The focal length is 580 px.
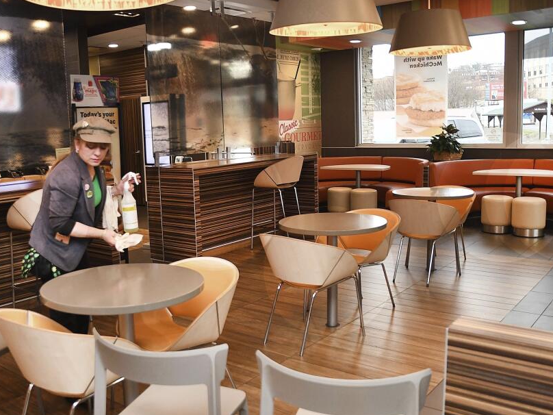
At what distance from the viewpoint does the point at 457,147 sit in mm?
10051

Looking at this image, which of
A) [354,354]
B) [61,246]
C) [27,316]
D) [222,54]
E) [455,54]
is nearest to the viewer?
[27,316]

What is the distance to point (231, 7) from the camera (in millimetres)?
8400

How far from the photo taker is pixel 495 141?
1050 cm

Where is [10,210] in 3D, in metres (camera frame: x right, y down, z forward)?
(-2.28, 0.03, 4.84)

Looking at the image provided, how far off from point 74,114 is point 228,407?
9014mm

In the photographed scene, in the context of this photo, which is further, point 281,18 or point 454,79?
point 454,79

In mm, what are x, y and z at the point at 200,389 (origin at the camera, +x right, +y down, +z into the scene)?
(-318, 757, 2402)

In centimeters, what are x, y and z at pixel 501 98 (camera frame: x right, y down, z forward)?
(383, -186, 1038)

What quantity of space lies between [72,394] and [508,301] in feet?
13.6

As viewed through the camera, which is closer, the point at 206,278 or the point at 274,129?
the point at 206,278

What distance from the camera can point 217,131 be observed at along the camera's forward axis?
811 centimetres

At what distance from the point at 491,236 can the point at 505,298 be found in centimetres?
308

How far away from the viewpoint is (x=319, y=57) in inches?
482

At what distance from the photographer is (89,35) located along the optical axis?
10011 millimetres

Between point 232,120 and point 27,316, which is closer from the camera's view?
point 27,316

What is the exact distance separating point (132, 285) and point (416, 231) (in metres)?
3.75

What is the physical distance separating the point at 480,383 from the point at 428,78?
10188 millimetres

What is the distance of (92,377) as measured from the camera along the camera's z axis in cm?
239

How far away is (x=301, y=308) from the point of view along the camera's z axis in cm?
520

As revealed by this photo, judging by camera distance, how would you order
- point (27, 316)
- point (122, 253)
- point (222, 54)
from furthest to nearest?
point (222, 54) → point (122, 253) → point (27, 316)

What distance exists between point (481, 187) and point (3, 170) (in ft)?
23.7

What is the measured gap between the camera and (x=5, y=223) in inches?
208
